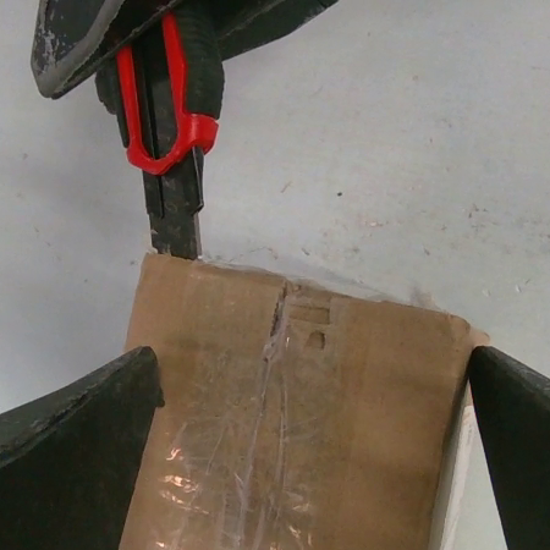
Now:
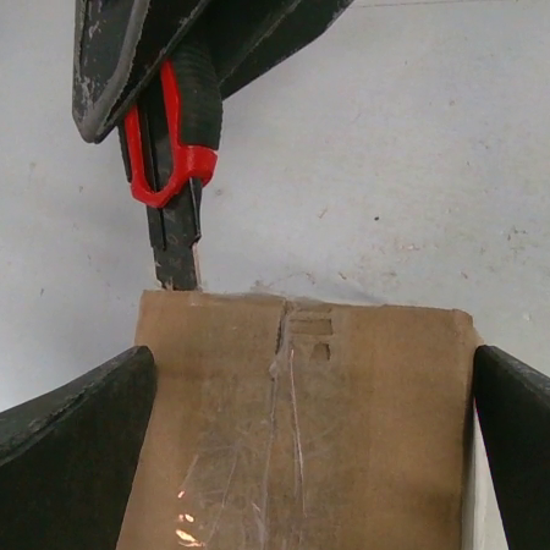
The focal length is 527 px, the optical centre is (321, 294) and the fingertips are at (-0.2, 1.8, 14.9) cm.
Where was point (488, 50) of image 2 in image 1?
[451, 26]
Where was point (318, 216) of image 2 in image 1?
[280, 191]
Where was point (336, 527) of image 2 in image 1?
[313, 508]
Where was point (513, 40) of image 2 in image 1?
[477, 17]
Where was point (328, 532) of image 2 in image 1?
[304, 512]
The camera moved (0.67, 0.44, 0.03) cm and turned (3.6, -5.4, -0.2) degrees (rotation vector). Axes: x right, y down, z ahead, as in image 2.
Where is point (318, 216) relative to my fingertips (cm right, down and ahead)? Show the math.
Same point in image 1: (280, 191)
Lens distortion: small
With the camera's turn undone = (280, 191) rotated by (-3.6, 5.4, 0.2) degrees = (330, 225)
Disparity in x = 330 − 318 = 12 px
Pixels from centre = 330 − 321 = 9 px
Depth = (focal length × move right − pixels from centre × move ahead) ÷ disparity = (527 × 0.67 − 9 × 0.03) ÷ 12 = (353.09 − 0.27) ÷ 12 = 352.82 ÷ 12 = 29.4 cm
Right of the camera = (x − centre x) × depth ÷ focal length = (318 − 321) × 29.4 ÷ 527 = -0.2 cm
Down from the camera = (y − centre y) × depth ÷ focal length = (216 − 294) × 29.4 ÷ 527 = -4.4 cm
From the fingertips = (right, down, depth) − fingertips = (-0.2, -4.4, 29.4) − (-0.2, 1.8, 14.9) = (0.0, -6.2, 14.5) cm
Between the fingers? no
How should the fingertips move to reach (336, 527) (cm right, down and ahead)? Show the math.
Same point in image 1: (313, 508)
Lens distortion: small
With the camera's turn undone = (313, 508) rotated by (-3.6, 5.4, 0.2) degrees = (362, 548)
Disparity in x = 362 − 336 = 26 px
Pixels from centre = 362 − 321 = 41 px
Depth = (focal length × move right − pixels from centre × move ahead) ÷ disparity = (527 × 0.67 − 41 × 0.03) ÷ 26 = (353.09 − 1.23) ÷ 26 = 351.86 ÷ 26 = 13.5 cm
Right of the camera = (x − centre x) × depth ÷ focal length = (336 − 321) × 13.5 ÷ 527 = 0.4 cm
Down from the camera = (y − centre y) × depth ÷ focal length = (527 − 294) × 13.5 ÷ 527 = 6.0 cm
From the fingertips = (right, down, depth) − fingertips = (0.4, 6.0, 13.5) − (-0.2, 1.8, 14.9) = (0.6, 4.2, -1.4) cm
Between the fingers? maybe
